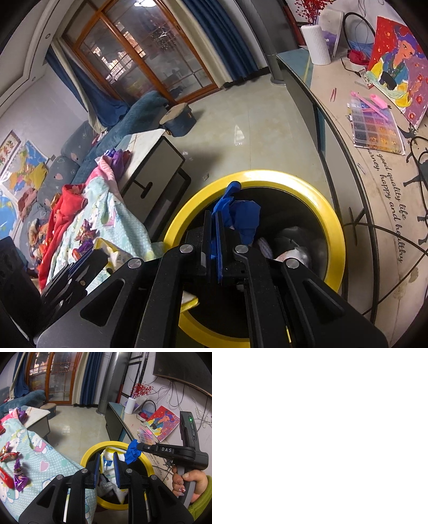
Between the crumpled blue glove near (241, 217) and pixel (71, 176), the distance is 3.01 metres.
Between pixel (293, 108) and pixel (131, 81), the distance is 2.38 metres.
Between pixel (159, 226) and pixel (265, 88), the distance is 1.53 metres.
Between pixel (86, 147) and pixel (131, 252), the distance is 3.03 metres.
